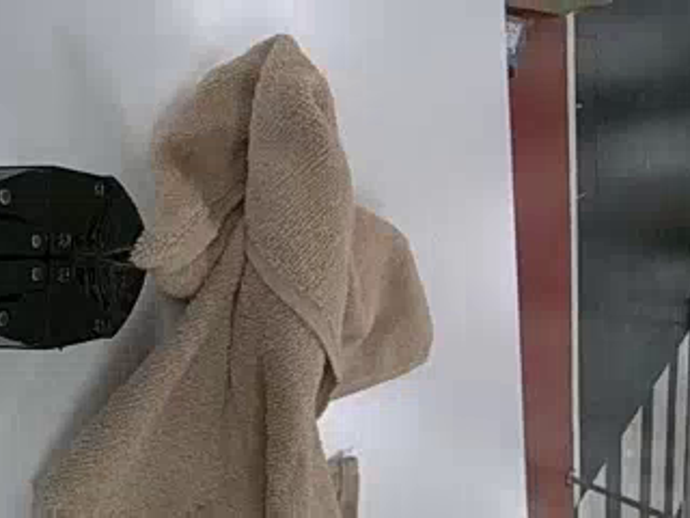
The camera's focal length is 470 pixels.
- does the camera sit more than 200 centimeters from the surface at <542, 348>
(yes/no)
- yes
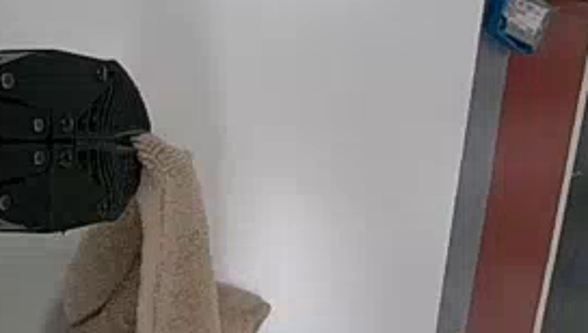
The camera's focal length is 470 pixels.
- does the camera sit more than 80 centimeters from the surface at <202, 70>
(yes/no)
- no
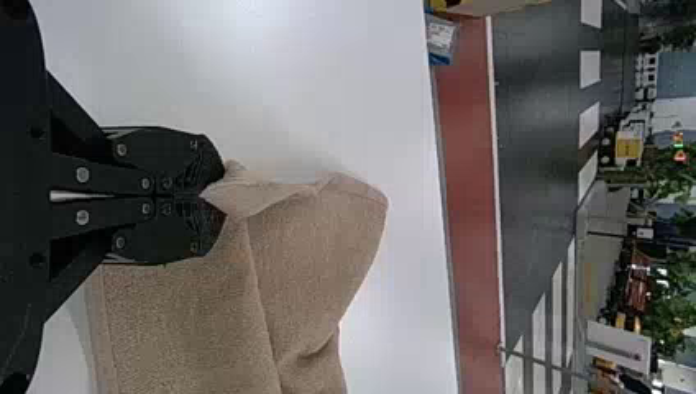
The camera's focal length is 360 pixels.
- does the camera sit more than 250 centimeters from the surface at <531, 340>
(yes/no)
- yes
